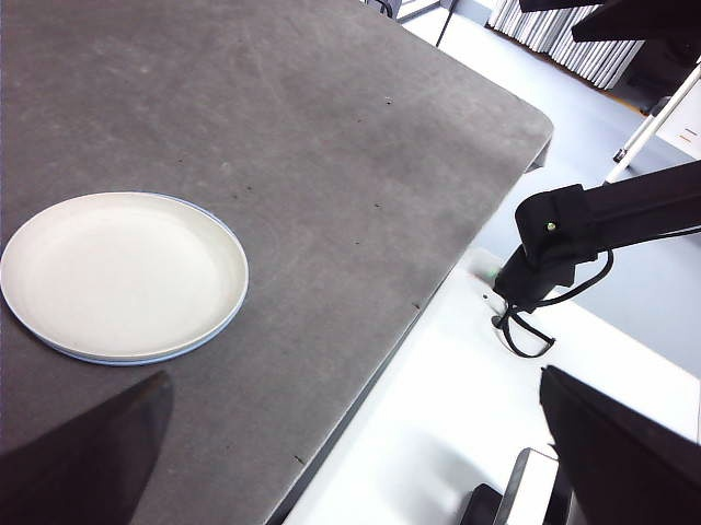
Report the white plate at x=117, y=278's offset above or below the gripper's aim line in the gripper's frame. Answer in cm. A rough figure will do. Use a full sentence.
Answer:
For the arm to point straight at the white plate at x=117, y=278, its up/down shift in gripper coordinates is 11 cm down.
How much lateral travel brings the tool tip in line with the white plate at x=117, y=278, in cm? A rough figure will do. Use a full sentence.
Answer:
Taken left-right from the claw, the white plate is located 23 cm left.
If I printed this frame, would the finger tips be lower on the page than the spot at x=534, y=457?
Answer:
No.
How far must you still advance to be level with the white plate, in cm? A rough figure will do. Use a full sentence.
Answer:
Along the tool axis, the white plate sits beyond the tool tip by 33 cm.
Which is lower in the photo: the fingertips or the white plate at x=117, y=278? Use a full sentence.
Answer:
In the photo, the fingertips appear lower than the white plate at x=117, y=278.
